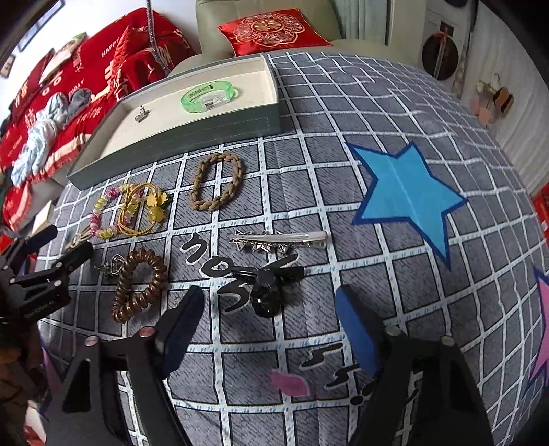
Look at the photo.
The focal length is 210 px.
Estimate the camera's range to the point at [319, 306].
~11.9 cm

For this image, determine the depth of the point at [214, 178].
~17.4 cm

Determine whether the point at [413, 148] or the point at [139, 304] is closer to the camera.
the point at [139, 304]

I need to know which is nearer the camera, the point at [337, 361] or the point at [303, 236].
the point at [337, 361]

